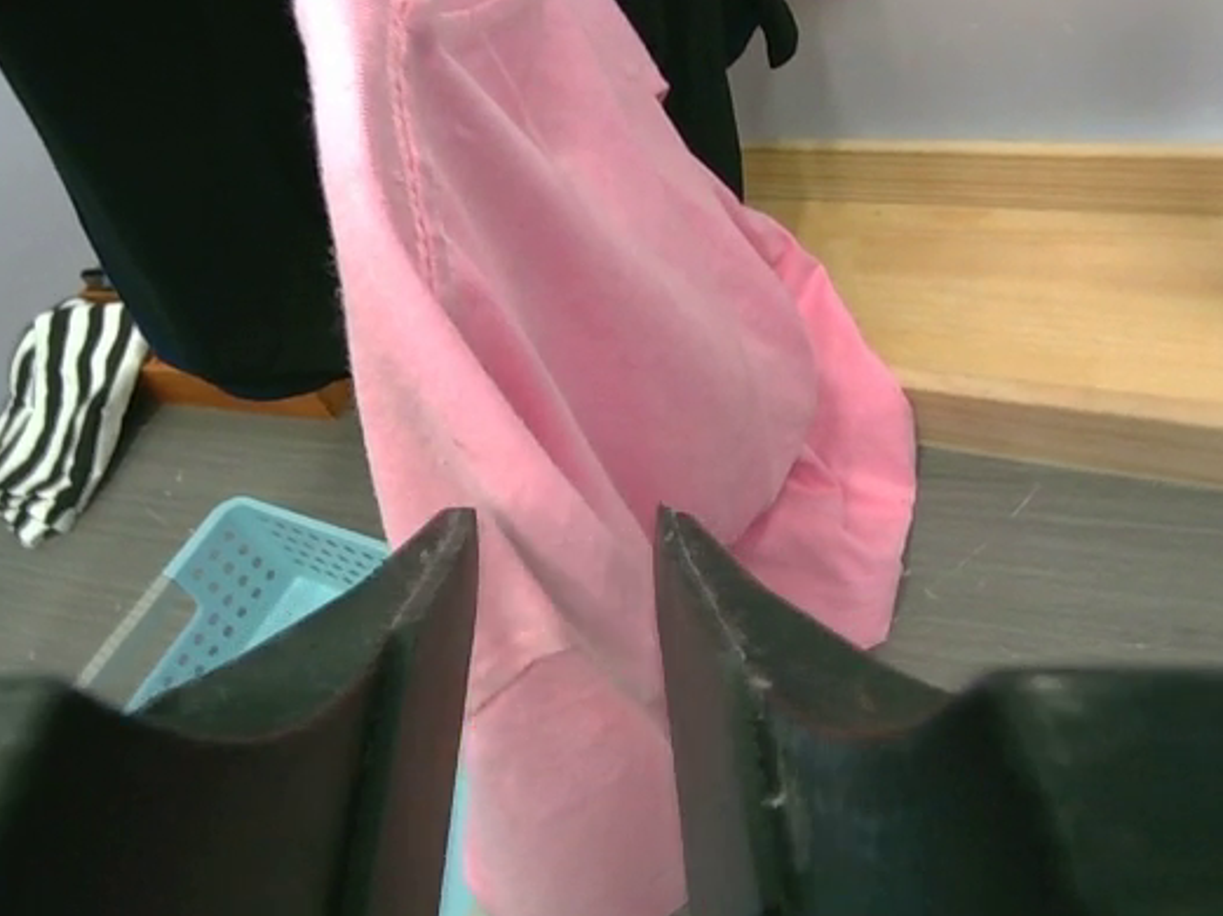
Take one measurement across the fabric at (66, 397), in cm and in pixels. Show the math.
True span ~ 20.0 cm
Edge pixels: (9, 522), (109, 305)
Span in the image = sqrt((109 - 9)**2 + (522 - 305)**2) = 239 px
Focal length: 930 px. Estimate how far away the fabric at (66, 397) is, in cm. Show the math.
Depth = focal length * true span / span in the image = 930 * 20.0 / 239 = 77.8 cm
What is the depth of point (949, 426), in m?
0.537
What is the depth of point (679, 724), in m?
0.116
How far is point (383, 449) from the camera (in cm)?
15.9
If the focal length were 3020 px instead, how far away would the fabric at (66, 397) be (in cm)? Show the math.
Depth = focal length * true span / span in the image = 3020 * 20.0 / 239 = 252.7 cm
